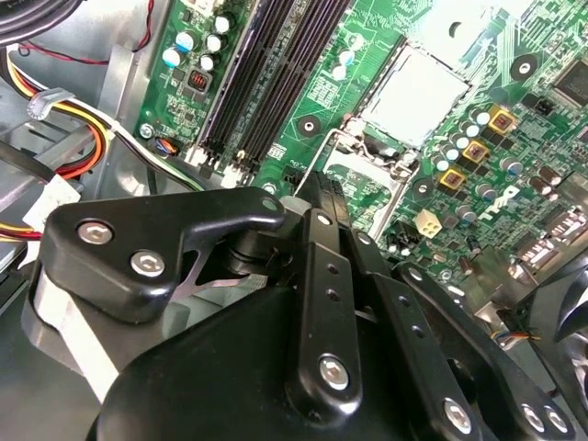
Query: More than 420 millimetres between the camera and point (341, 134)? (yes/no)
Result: no
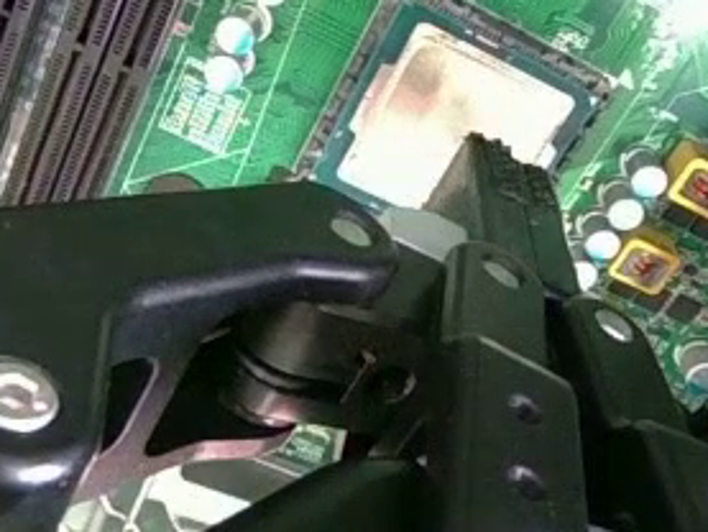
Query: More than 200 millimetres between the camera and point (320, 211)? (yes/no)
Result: no
